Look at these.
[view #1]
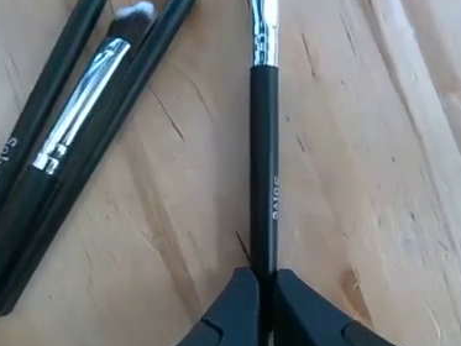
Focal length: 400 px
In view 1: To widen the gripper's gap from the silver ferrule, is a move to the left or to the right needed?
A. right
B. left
A
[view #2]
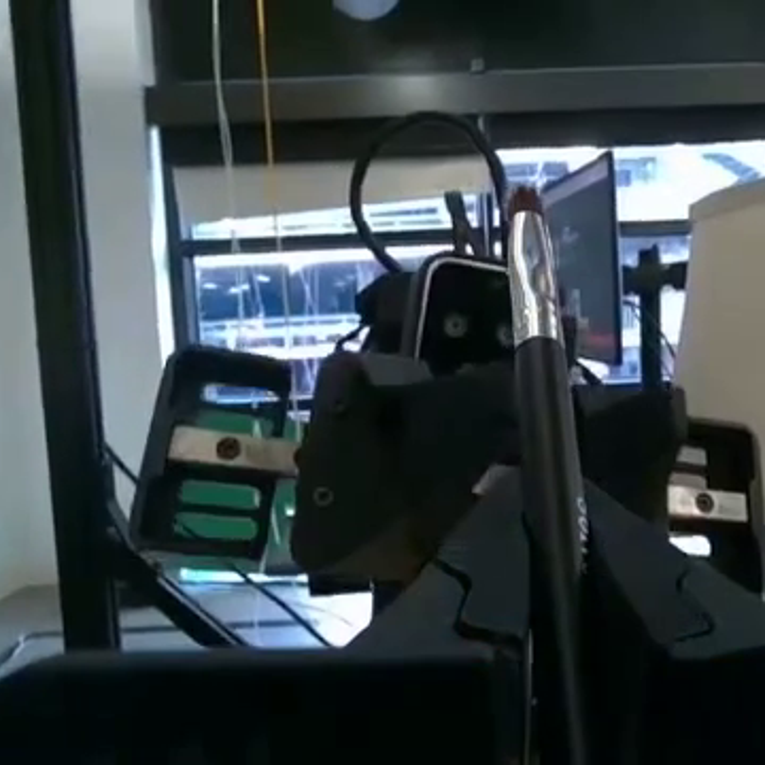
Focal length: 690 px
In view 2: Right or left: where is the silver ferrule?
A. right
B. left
A
